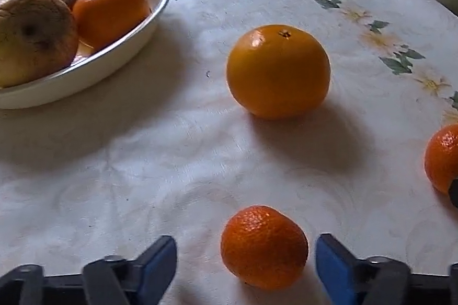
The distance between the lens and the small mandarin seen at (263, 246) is 6 inches.
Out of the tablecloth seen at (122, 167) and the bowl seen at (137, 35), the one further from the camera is the bowl.
